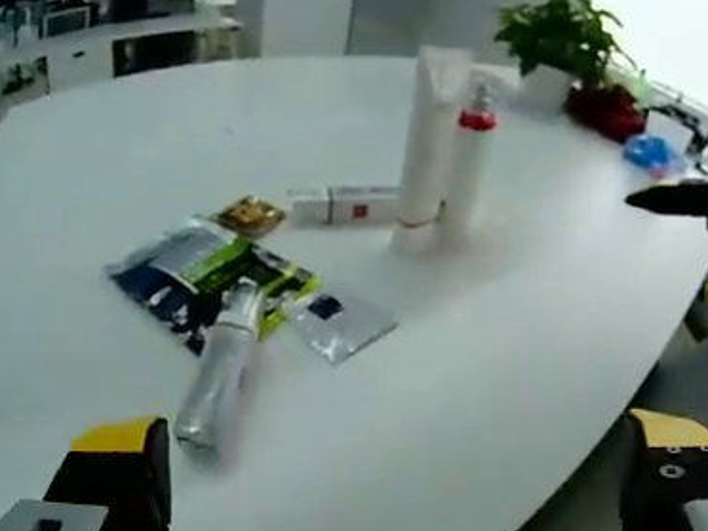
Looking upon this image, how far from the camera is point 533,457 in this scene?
21.6 centimetres

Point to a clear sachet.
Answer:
[341, 330]

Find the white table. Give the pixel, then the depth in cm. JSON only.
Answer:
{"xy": [78, 143], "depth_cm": 51.6}

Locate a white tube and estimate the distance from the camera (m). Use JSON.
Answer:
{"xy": [421, 149], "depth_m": 0.307}

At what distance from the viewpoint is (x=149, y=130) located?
56.3 centimetres

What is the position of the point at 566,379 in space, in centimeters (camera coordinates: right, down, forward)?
(15.9, 8.8, 26.7)

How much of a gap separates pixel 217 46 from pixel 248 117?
93.96 inches

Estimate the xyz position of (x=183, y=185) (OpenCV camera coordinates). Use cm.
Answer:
(-19.9, -9.1, 43.4)

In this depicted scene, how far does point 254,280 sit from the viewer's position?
12.58 inches

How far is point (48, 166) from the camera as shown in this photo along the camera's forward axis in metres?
0.450

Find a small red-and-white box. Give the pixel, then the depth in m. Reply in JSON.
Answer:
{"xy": [345, 204], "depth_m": 0.390}

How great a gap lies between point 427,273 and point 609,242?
0.268 meters

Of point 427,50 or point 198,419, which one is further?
point 427,50

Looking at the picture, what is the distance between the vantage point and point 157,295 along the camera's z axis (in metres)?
0.291

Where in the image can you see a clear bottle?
[219,379]

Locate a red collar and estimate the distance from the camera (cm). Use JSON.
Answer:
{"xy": [478, 120], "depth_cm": 32.2}

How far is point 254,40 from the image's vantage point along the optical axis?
8.075 ft

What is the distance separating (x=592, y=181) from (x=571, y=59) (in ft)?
1.375

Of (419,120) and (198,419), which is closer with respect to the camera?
(198,419)

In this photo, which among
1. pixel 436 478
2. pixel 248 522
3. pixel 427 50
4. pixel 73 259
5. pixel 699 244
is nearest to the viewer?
pixel 248 522

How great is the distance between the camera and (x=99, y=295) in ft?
0.939

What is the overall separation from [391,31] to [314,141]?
9.958ft

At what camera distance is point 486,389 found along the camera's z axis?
0.850 feet
